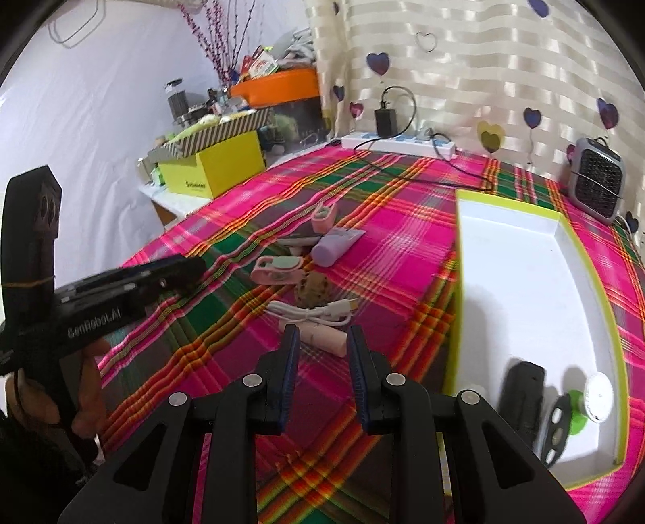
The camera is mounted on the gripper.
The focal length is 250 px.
Prompt: Measured from the camera, is the white power strip seen at (397, 143) farther than the brown cookie-like ball seen at (314, 287)? Return a boolean.
Response: true

Prompt: Given 70 cm, is the orange bin seen at (282, 86) nearer the camera than that? Return a boolean.
Response: true

Prompt: What's the depth to the spot at pixel (148, 121)? Tell me briefly.
Response: 70 cm, roughly.

Prompt: If you measured from the camera, would the yellow box seen at (219, 169) or the pale pink stick seen at (322, 338) be closer? Tell me briefly.
Response: The pale pink stick, by the look of it.

Prompt: In this photo, does the spot at pixel (236, 217) lie less than 60 cm from the point the shot was taken from? Return a boolean.
Response: true

